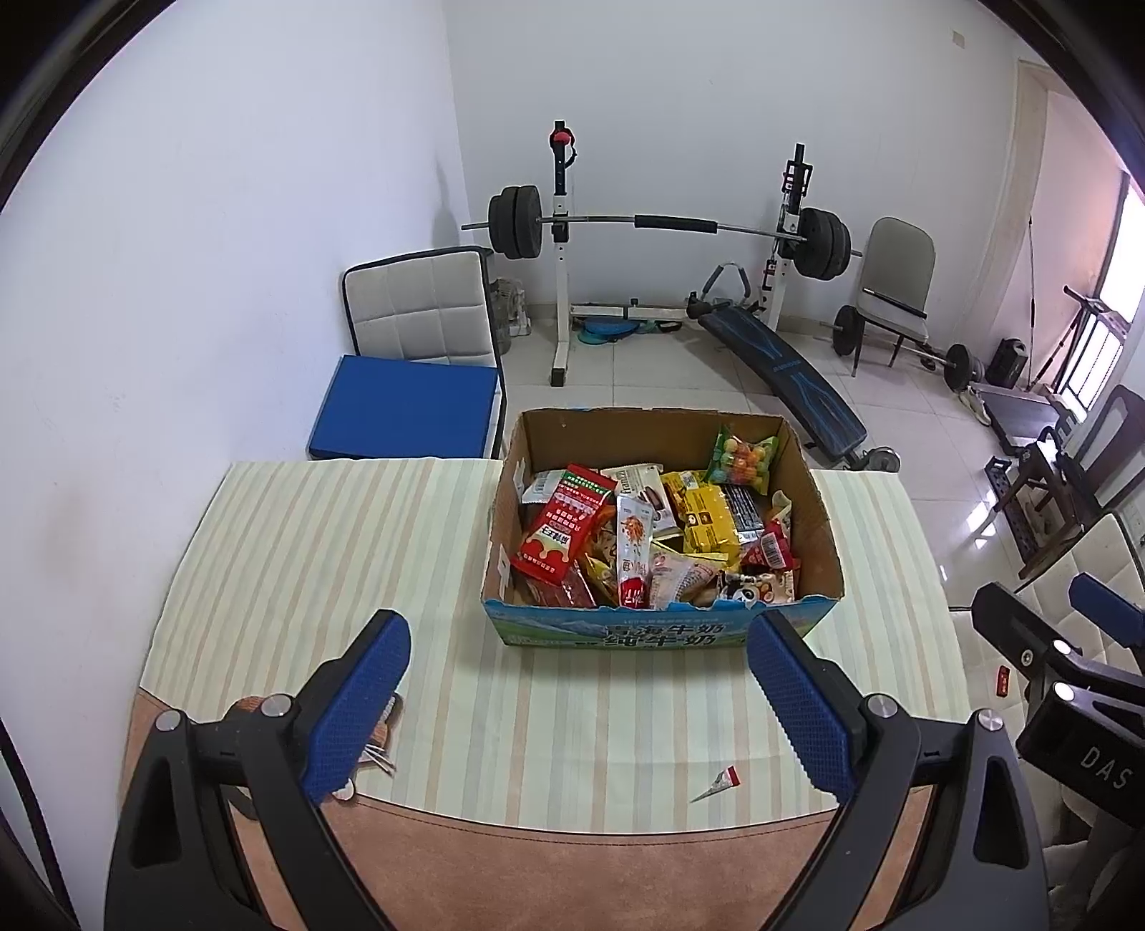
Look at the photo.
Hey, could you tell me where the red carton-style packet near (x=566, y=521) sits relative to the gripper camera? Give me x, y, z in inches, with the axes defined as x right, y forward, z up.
(-0.4, 18.8, -1.4)
